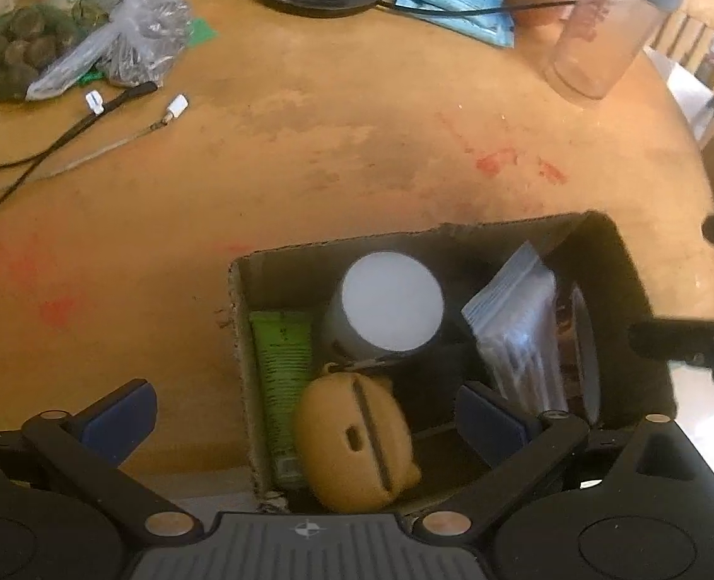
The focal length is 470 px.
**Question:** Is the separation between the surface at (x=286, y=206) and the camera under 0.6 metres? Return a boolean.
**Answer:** true

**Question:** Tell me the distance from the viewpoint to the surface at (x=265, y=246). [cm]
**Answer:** About 28.2 centimetres.

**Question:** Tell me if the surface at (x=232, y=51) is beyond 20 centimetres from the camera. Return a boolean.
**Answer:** true

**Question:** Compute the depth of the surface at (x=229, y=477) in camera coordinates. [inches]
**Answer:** I'd estimate 8.6 inches.

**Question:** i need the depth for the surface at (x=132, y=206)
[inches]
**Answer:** 10.9 inches from the camera.

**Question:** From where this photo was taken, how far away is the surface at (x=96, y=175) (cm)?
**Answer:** Roughly 28.1 centimetres from the viewpoint.

